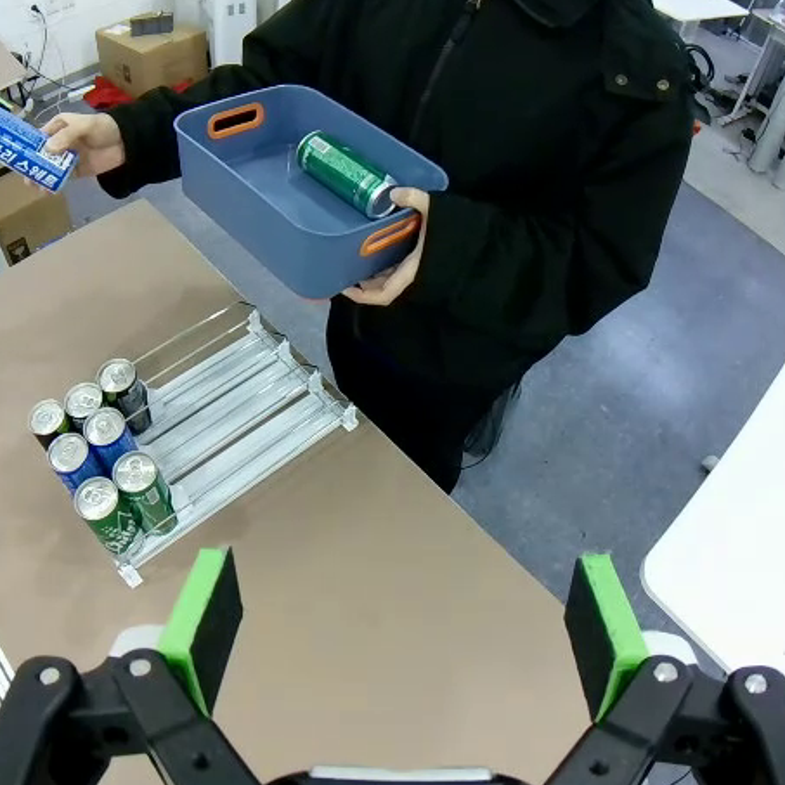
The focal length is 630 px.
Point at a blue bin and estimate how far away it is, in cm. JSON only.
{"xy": [319, 246], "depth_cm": 56.0}
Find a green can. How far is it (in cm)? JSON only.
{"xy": [323, 156], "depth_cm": 68.7}
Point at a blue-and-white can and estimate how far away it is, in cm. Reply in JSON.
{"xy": [0, 134], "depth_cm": 52.6}
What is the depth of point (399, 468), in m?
0.84
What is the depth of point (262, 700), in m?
0.65
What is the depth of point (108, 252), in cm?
102.9
